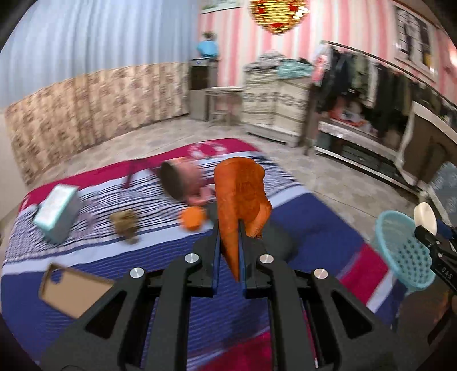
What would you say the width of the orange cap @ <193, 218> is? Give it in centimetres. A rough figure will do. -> 4
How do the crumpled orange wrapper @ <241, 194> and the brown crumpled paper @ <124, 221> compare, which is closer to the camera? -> crumpled orange wrapper
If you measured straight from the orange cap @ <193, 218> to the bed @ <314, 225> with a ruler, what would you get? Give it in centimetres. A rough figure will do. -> 21
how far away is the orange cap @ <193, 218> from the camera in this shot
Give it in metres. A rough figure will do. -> 0.27
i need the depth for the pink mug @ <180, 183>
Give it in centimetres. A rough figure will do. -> 29
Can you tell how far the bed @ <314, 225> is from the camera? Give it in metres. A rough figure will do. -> 0.28
